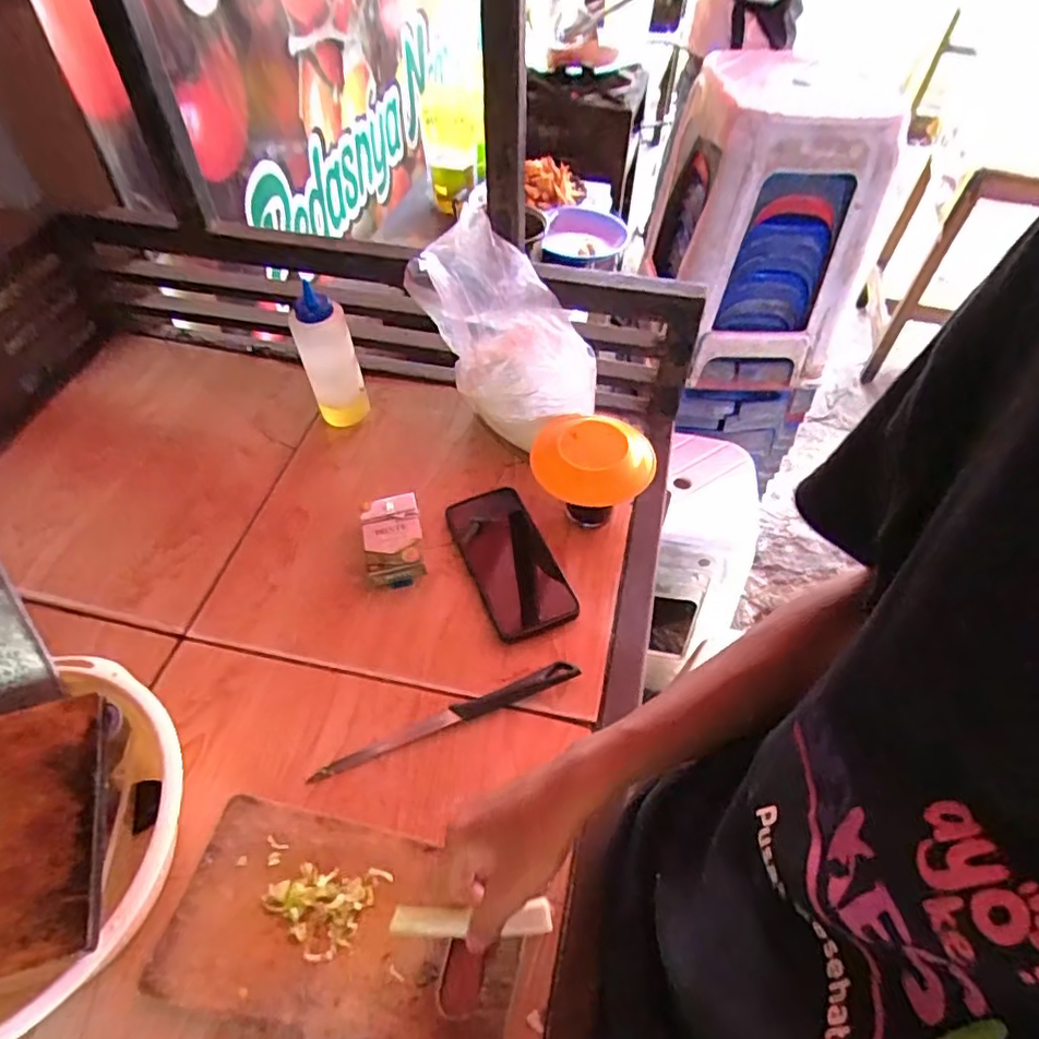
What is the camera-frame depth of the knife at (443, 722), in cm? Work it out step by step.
Edges: (308, 777), (577, 667)
Actual size across the line of sight ≈ 25.1 cm
Size in pixels = √((577 - 308)² + (777 - 667)²) = 291 px
Focal length ≈ 660 px
Depth = focal length · actual size / size in pixels = 660 · 25.1 / 291 = 56.9 cm
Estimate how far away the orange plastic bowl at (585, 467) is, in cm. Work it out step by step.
Edges: (529, 461), (656, 461)
Actual size across the line of sight ≈ 12.4 cm
Size in pixels = 656 - 529 = 127 px
Depth = focal length · actual size / size in pixels = 660 · 12.4 / 127 = 64.4 cm
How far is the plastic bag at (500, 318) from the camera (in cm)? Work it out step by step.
Edges: (461, 215), (593, 414)
Actual size across the line of sight ≈ 26.2 cm
Size in pixels = √((593 - 461)² + (414 - 215)²) = 239 px
Depth = focal length · actual size / size in pixels = 660 · 26.2 / 239 = 72.4 cm
